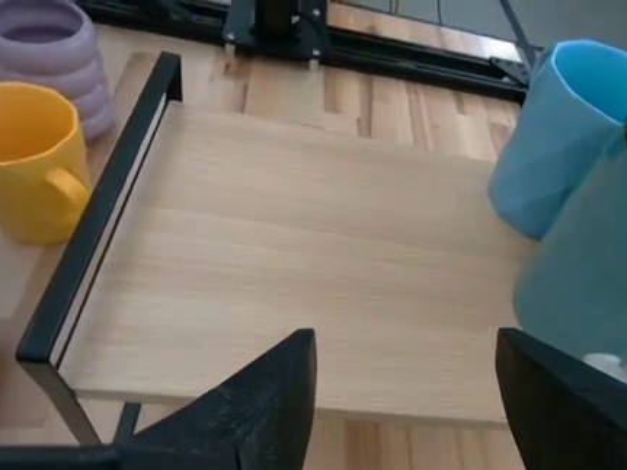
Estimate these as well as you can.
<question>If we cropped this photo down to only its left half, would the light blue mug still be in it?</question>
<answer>no</answer>
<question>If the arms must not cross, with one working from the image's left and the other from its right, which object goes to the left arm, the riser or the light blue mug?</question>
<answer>the riser</answer>
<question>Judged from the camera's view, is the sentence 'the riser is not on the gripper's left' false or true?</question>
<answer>false</answer>
